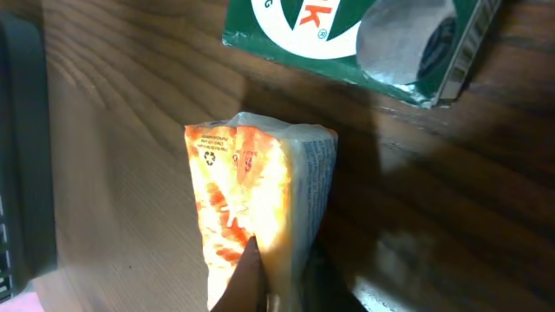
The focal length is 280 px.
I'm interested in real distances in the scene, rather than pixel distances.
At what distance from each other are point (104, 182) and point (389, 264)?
0.217 metres

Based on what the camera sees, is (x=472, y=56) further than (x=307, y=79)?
No

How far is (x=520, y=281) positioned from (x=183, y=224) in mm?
139

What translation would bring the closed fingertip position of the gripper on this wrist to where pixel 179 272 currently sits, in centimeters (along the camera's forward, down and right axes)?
(6.7, 3.3, -5.5)

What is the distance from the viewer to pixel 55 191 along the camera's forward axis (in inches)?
12.64

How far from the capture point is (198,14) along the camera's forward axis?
12.5cm

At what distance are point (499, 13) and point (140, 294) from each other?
0.806 ft

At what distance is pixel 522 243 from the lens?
6.3 cm

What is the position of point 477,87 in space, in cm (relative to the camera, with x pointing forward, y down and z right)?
(6.5, -1.6, 4.7)

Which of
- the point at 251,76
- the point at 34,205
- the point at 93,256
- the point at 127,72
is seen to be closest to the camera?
the point at 251,76

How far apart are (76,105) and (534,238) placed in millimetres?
296

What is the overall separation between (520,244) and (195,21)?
0.452 feet

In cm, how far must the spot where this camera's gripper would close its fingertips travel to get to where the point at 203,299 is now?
8.0

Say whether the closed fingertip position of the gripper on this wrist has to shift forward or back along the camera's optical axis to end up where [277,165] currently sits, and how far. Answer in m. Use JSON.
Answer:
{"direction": "back", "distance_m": 0.027}

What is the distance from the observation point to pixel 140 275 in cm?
19.9

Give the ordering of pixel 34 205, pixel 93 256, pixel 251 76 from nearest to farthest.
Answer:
1. pixel 251 76
2. pixel 93 256
3. pixel 34 205

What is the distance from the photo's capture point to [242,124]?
0.250ft

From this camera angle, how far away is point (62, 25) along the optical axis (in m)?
0.240

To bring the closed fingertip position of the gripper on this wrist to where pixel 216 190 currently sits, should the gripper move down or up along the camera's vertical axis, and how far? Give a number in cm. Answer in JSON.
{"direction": "up", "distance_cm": 2.4}

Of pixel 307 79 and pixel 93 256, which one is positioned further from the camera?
pixel 93 256

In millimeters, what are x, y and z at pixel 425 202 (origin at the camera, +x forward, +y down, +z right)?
(75, 13, 40)

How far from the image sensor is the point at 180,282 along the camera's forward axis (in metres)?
0.164

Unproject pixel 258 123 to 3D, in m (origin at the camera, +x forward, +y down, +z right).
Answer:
(0.078, -0.009, -0.004)

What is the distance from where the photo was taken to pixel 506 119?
0.062 m

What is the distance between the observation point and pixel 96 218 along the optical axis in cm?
24.3

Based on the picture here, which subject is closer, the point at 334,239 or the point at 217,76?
the point at 334,239

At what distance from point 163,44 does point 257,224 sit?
0.116m
